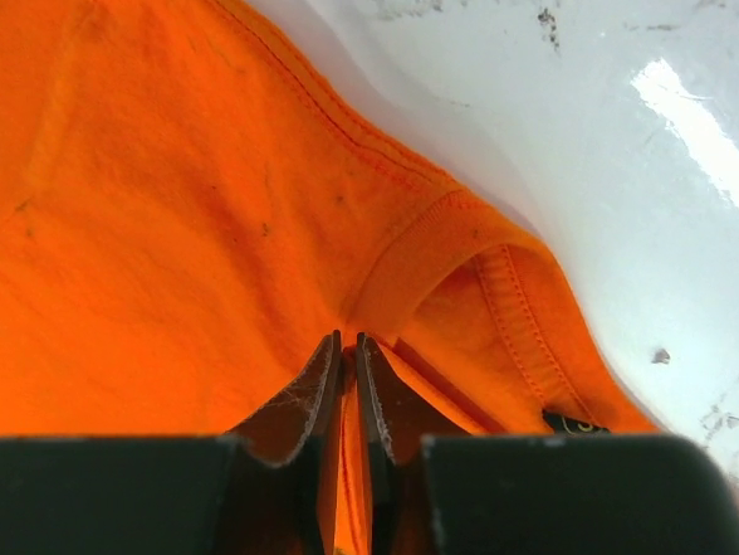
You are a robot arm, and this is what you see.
### Find the distance between point [153, 549] and the camera. No need to be exact. Say it as you would aloud.
four centimetres

### Find the distance between point [214, 156] and the camera. No need to be exact. Say it as you would aloud.
fifteen centimetres

### Find the distance between point [738, 52] and the camera. No need to be exact. Say it as you would aloud.
eleven centimetres

### Find the distance between point [30, 370] and the camera. No need to be exact. Say it as you would aloud.
twenty-three centimetres

### Find the distance between point [137, 373] and the camera. No need to be exact. Say it as you would aloud.
twenty-one centimetres

